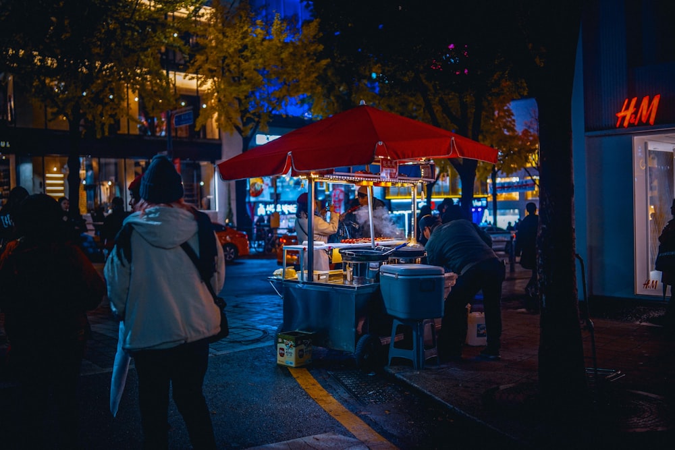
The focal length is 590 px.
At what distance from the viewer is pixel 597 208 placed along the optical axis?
1075 cm

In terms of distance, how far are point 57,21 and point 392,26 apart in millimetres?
9266

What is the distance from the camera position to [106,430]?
15.5 ft

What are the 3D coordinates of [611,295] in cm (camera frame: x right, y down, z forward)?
(496, 129, 1065)

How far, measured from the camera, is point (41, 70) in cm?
1534

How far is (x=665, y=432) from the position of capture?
435 cm

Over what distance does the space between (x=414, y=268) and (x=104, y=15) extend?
40.7ft

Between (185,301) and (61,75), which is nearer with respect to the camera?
(185,301)

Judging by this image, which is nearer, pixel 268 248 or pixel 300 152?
pixel 300 152

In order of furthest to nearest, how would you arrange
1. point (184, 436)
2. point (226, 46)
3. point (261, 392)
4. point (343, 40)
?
point (226, 46)
point (343, 40)
point (261, 392)
point (184, 436)

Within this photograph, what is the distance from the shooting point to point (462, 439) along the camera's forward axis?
15.0 ft

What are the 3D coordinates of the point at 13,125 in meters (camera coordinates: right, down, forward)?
(-13.56, -4.18, 24.59)

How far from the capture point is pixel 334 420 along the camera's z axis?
198 inches

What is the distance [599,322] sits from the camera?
28.8 ft

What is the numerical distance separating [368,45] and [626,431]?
9698 millimetres

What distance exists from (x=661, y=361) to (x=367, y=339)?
3.24 meters

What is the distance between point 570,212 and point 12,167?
25.5 metres

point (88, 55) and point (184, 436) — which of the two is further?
point (88, 55)

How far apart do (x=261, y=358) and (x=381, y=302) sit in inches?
64.0

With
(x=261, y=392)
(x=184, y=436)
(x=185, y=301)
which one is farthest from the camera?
(x=261, y=392)

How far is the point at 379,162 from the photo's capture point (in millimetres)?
7645

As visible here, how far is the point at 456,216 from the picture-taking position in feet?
23.4

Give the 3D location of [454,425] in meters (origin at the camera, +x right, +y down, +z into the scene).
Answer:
(0.98, 1.67, 4.90)
